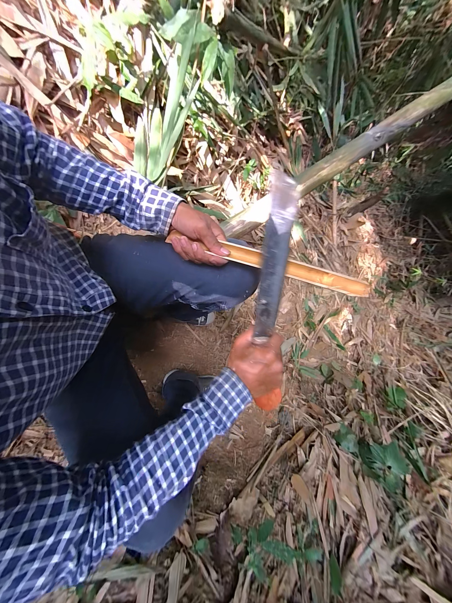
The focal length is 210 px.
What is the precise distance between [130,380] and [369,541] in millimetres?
1109

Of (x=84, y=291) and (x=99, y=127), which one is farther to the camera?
(x=99, y=127)

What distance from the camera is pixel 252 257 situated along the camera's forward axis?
1.125 ft

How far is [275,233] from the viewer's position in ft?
1.005

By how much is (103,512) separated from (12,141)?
44.2 centimetres

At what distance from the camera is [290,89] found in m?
1.407

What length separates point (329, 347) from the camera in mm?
1406

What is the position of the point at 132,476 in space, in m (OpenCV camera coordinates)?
(-0.117, 0.217, 0.259)

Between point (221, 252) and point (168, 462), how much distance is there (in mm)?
302

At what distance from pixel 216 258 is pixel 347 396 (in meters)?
1.235

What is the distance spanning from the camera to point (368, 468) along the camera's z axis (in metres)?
0.826

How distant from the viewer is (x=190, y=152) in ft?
2.847

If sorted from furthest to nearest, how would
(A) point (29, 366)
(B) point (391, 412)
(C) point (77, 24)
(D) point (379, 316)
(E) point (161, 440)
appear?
(D) point (379, 316), (B) point (391, 412), (C) point (77, 24), (E) point (161, 440), (A) point (29, 366)

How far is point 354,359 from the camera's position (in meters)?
1.550

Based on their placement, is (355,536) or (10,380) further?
(355,536)

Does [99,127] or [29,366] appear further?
[99,127]

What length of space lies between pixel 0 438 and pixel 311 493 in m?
0.987

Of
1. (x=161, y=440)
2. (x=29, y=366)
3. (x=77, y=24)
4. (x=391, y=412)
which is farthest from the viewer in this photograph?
(x=391, y=412)

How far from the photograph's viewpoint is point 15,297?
0.219 meters

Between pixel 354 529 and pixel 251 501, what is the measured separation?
52.8 cm

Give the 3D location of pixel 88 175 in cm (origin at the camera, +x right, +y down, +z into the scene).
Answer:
(-20.3, -18.6, 30.8)

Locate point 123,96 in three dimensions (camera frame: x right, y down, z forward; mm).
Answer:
(-304, -609, 617)

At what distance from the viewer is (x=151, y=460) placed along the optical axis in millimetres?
270
